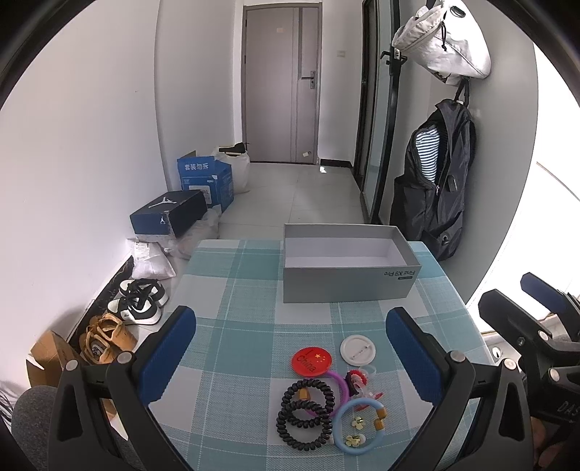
Question: The pink hair clip at [359, 379] or the black backpack at [435, 188]: which one is nearer the camera? Answer in JSON.
Answer: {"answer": "pink hair clip"}

Question: So how far away from us is the white badge at [358, 349] in this picture in centimetres? No need to be exact. Answer in JSON.
Answer: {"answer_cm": 23}

Question: Checking: how far is the dark shoebox at [167, 216] from my camera right now in centimetres? No need to be exact. Answer in JSON.
Answer: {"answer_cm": 85}

